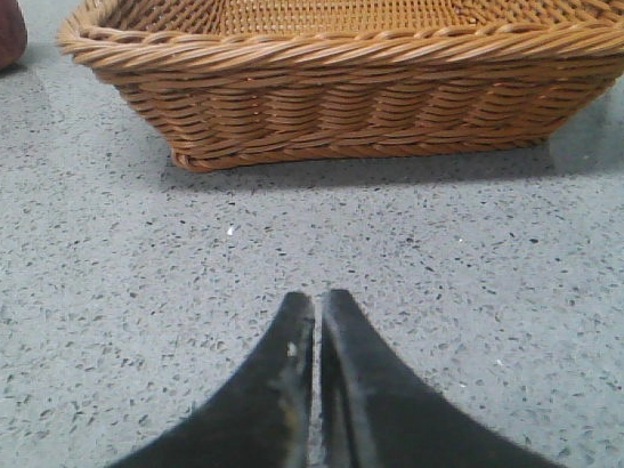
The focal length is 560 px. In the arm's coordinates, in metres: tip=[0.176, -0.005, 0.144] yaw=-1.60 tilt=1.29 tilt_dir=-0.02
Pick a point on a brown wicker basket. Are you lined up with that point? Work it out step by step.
Brown wicker basket: pixel (260, 55)
Going straight down, the gripper lands at: (309, 462)
Gap right in the image ≈ -0.017 m
Gap up in the image ≈ 0.108 m
Image right, in the arm's axes = (cos(yaw), sin(yaw)) = (cos(-1.60), sin(-1.60)) = (-0.029, -1.000)
Image up, in the arm's axes = (-sin(yaw), cos(yaw)) = (1.000, -0.029)
Move = gap right * image right + gap up * image up = -0.017 * (-0.029, -1.000) + 0.108 * (1.000, -0.029) = (0.108, 0.014) m
New position = tip + move = (0.176, -0.005) + (0.108, 0.014) = (0.284, 0.009) m
Length of the move = sqrt(0.108^2 + 0.014^2) = 0.109 m
Lined up (within 0.02 m)? 0.109 >= 0.02, so no
